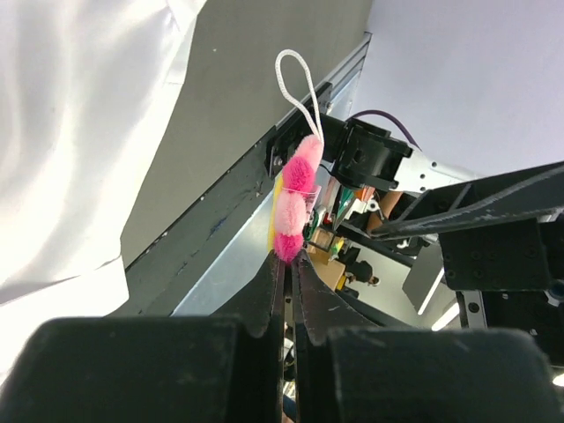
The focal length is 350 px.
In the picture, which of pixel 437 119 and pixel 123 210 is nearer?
pixel 123 210

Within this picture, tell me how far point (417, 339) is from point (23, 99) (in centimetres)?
17.1

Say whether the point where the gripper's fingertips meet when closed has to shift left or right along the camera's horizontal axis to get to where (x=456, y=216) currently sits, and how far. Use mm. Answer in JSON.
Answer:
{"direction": "right", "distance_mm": 71}

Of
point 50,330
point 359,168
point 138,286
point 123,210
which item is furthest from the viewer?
point 359,168

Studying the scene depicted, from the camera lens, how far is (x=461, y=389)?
1.16 inches

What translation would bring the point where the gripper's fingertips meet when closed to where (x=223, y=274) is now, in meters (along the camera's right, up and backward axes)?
(-0.090, -0.069, -0.337)

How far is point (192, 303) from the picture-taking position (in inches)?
16.74

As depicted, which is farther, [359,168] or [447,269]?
[359,168]

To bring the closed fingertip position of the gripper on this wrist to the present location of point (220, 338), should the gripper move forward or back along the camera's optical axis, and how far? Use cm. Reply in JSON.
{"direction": "back", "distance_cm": 11.6}

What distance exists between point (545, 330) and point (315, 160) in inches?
6.04

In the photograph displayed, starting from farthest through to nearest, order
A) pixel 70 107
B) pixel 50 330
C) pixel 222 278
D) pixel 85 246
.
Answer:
pixel 222 278
pixel 85 246
pixel 70 107
pixel 50 330

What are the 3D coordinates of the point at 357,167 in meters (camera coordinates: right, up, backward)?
(0.093, 0.058, -0.453)

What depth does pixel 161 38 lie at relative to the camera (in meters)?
0.174

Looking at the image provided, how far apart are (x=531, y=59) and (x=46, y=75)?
2.238ft

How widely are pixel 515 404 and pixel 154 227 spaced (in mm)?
292

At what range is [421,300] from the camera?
1.038 metres

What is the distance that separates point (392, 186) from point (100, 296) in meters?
0.368

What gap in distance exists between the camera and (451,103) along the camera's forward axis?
67.4cm

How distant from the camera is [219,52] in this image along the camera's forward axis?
26.6 cm

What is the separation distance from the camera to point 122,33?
16.4 cm

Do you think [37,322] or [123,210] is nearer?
[37,322]

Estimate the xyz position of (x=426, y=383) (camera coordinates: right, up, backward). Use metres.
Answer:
(0.012, -0.015, -0.030)

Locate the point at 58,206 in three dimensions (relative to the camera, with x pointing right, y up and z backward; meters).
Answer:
(-0.121, 0.003, -0.181)

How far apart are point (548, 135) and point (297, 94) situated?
48.0 cm

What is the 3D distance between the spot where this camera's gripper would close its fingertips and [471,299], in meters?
0.118

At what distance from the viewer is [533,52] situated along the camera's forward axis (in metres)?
0.553

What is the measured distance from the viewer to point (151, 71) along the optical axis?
18.0 cm
